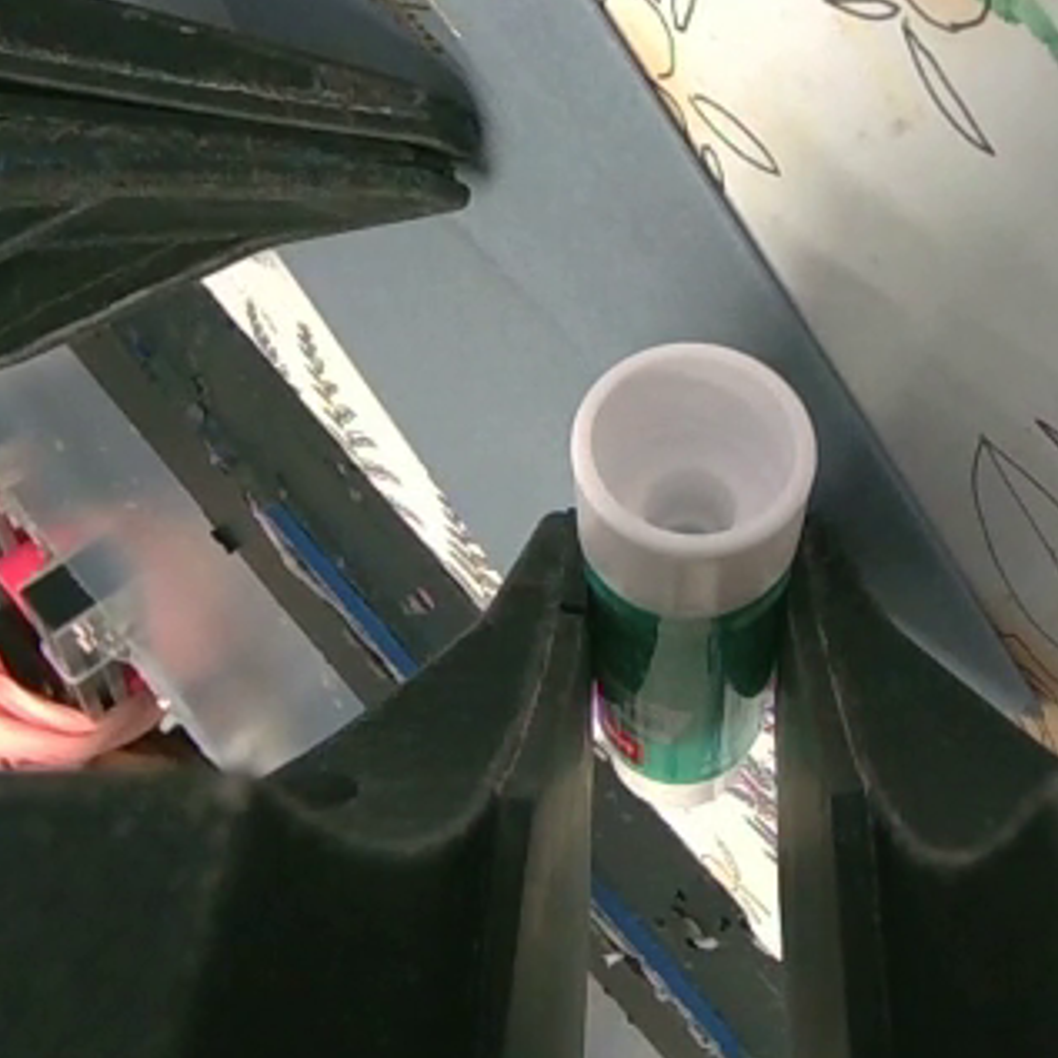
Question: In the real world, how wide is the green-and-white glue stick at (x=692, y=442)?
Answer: Roughly 0.016 meters.

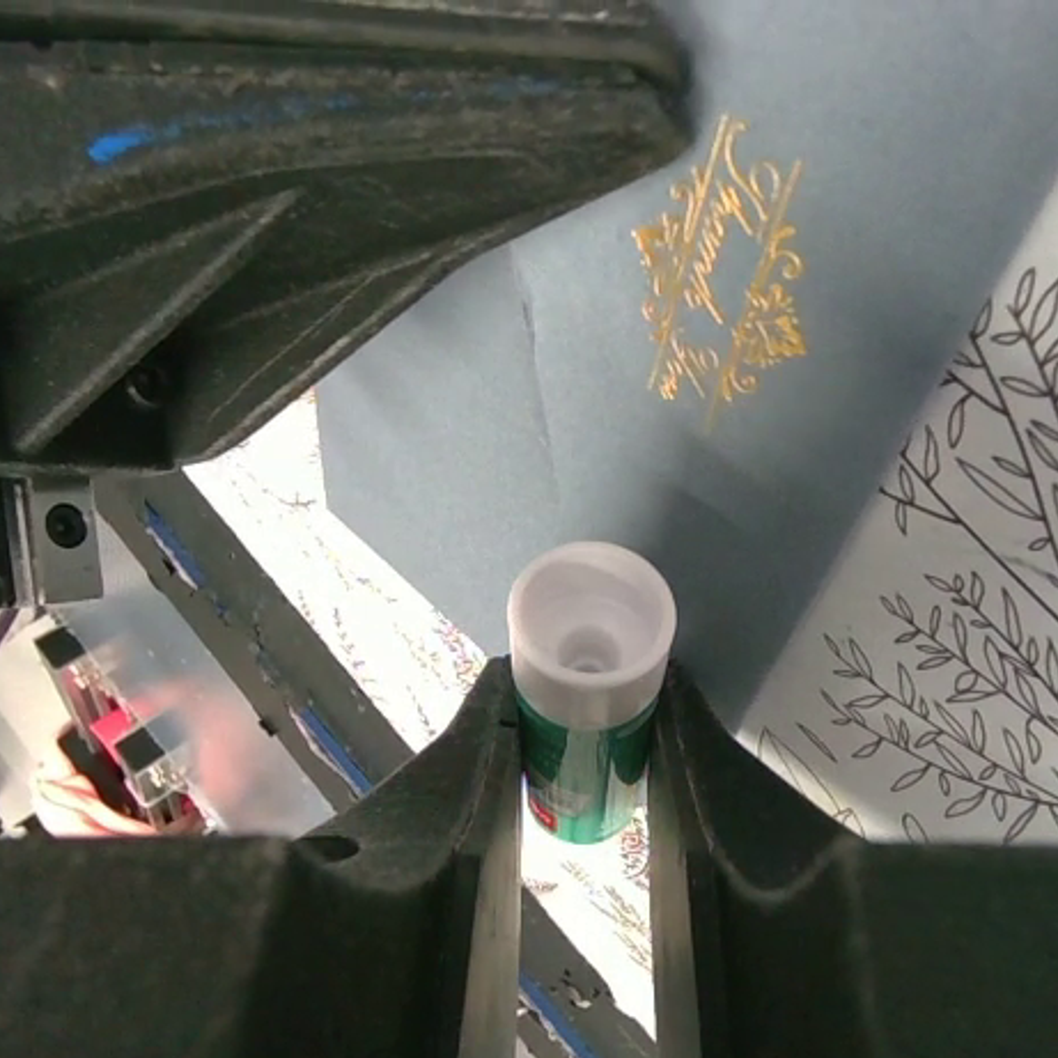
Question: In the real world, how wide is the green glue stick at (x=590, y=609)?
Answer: Roughly 0.018 meters.

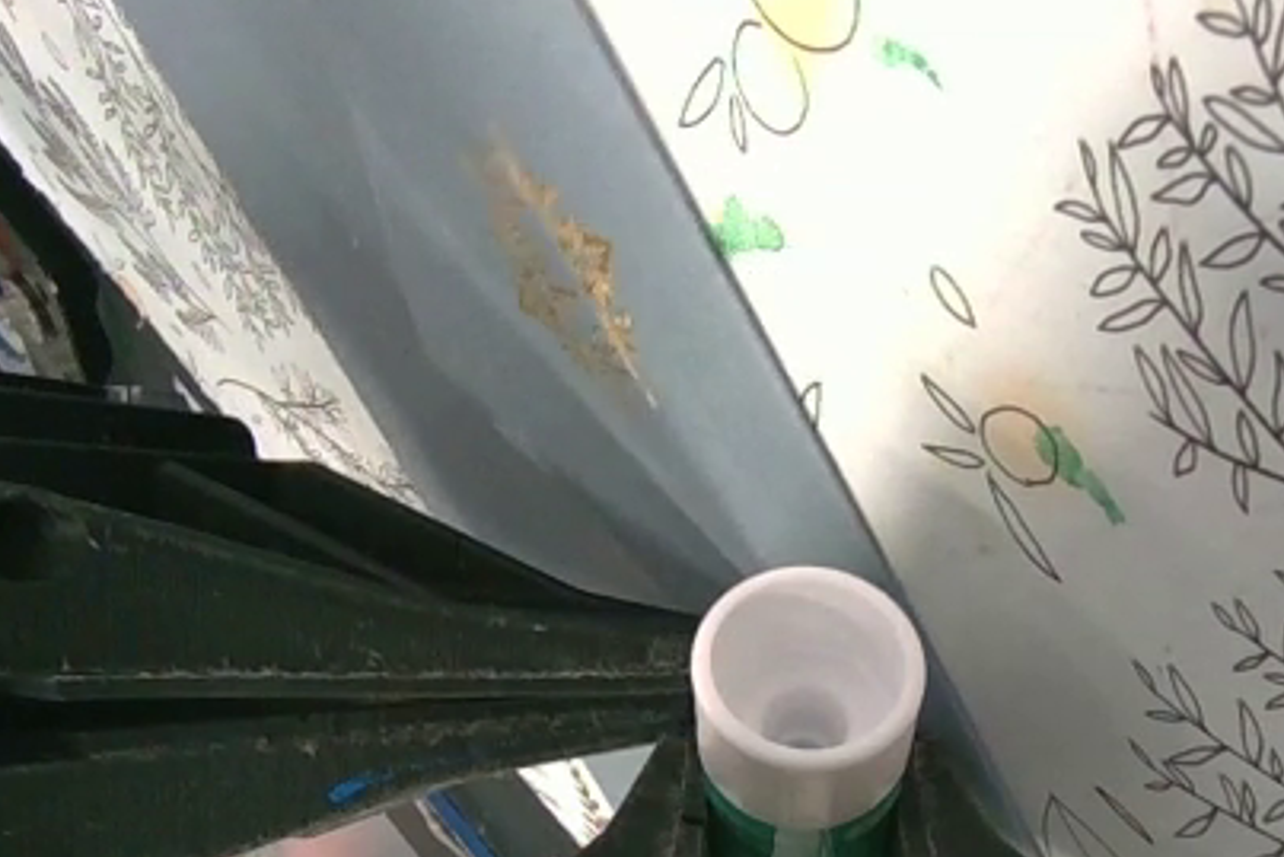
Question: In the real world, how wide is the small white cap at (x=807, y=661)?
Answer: Roughly 0.019 meters.

